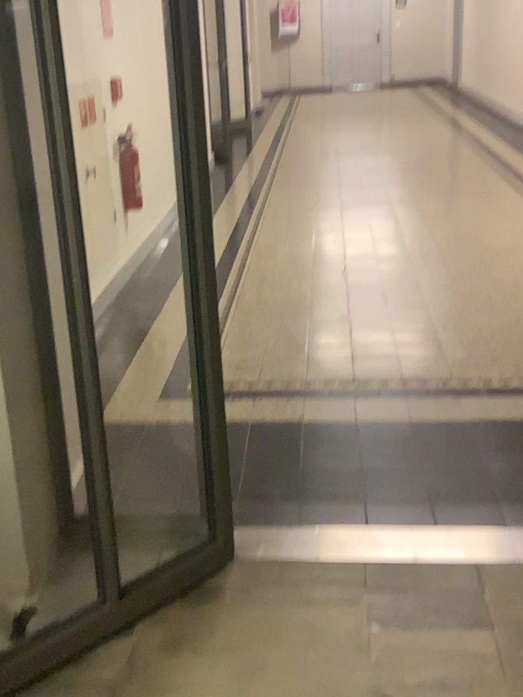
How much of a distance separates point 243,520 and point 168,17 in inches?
56.3

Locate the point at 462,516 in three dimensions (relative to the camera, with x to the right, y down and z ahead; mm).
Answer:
(586, 489, 2686)

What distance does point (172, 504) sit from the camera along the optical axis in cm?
265

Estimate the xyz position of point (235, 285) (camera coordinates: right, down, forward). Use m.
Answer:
(-0.14, -0.33, 4.61)

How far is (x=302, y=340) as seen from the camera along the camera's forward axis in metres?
4.03

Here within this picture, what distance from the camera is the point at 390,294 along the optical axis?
4.57m

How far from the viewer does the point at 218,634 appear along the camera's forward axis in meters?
2.28

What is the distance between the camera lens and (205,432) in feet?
8.01

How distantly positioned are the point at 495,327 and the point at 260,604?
229 cm

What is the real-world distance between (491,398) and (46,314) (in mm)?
1967

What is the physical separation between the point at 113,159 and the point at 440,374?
7.24 ft

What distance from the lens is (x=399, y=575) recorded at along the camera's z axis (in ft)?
8.16

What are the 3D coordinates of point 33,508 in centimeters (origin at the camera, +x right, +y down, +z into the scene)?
(-62, 43, 245)

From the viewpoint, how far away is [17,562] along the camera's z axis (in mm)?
2427

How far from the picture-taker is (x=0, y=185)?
2154 millimetres

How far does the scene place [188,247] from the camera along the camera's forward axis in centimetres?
232
